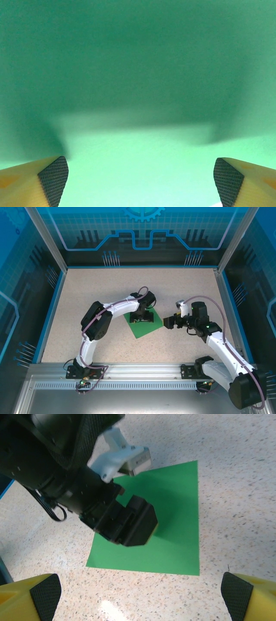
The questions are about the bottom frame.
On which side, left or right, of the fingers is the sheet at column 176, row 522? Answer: right
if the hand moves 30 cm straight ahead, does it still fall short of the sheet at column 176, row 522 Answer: no
